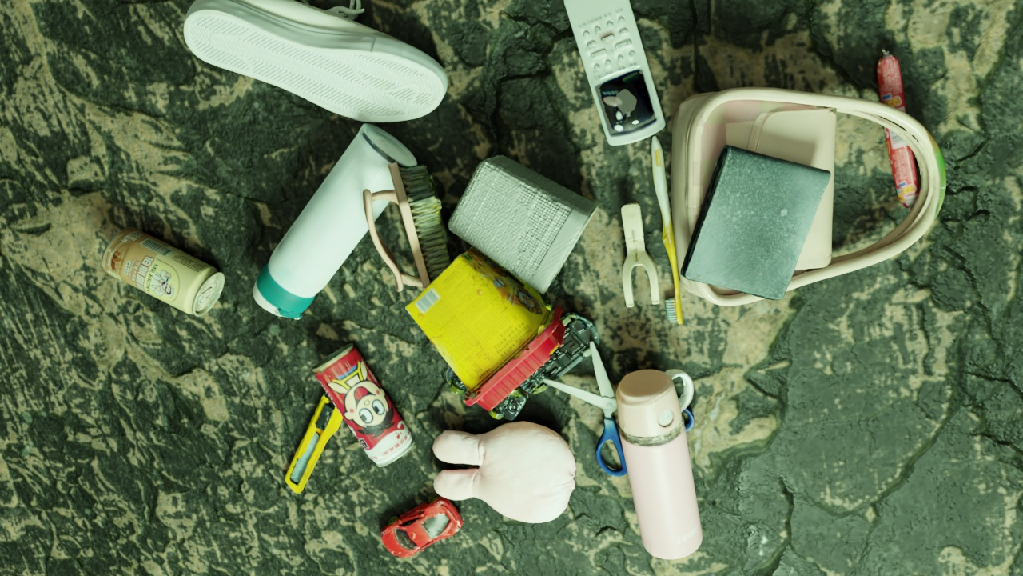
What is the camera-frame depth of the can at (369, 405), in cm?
81.5
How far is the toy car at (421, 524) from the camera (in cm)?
86.2
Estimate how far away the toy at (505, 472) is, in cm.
80.7
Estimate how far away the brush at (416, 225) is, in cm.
72.6
